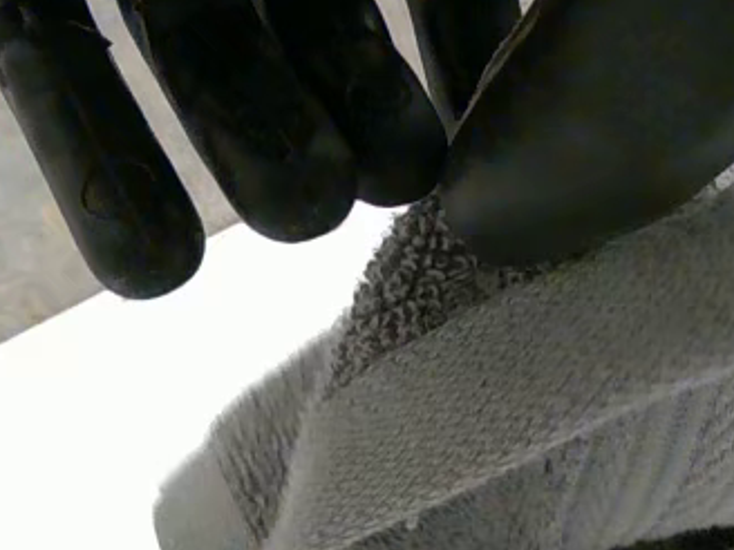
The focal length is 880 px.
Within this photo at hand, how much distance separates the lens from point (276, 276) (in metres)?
0.550

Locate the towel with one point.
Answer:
[692,383]

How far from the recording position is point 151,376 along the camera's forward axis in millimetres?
496

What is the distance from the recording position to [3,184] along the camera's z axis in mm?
615

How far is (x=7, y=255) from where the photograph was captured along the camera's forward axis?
627mm

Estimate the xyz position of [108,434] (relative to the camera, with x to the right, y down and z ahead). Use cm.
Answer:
(-13.3, 8.3, 45.7)

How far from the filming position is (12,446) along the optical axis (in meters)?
0.486

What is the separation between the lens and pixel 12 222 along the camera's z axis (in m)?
0.623

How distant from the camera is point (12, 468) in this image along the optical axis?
46.3 centimetres

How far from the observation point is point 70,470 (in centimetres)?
44.0
